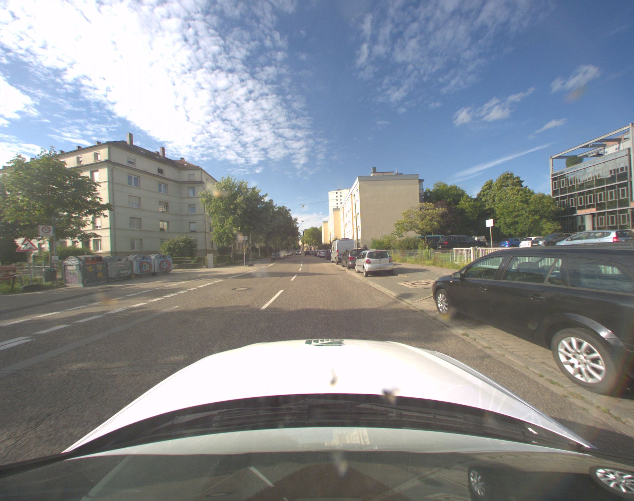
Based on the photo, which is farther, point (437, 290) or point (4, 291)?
point (4, 291)

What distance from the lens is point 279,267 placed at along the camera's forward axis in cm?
2134

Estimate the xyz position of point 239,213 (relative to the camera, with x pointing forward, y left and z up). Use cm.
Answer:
(2788, 959, 413)

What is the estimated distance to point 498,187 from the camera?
48248 millimetres

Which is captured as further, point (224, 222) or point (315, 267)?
point (224, 222)

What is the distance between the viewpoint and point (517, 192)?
44689 millimetres

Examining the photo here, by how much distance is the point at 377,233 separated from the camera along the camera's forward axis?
48525mm

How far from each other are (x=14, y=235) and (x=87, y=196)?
8541mm

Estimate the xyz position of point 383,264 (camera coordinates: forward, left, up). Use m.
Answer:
(12.83, -3.34, -0.84)

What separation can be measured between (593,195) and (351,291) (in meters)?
53.8

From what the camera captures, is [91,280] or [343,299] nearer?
[343,299]

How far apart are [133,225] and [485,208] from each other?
63.3 metres

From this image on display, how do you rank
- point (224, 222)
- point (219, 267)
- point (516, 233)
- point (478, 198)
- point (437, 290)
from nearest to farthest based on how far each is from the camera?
point (437, 290)
point (219, 267)
point (224, 222)
point (516, 233)
point (478, 198)

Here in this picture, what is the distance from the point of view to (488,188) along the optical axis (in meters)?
51.7

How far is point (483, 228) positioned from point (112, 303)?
62.1 meters

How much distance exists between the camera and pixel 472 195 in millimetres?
49857

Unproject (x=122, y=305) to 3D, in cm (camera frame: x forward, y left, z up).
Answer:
(725, 609, -170)

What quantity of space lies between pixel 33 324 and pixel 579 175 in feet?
208

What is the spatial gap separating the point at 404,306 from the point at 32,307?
11845 mm

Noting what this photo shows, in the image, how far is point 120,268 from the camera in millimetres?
15709

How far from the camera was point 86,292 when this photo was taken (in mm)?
11280

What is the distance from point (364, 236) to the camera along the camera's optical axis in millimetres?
48461

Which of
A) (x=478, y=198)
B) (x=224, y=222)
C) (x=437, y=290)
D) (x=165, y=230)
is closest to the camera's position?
(x=437, y=290)
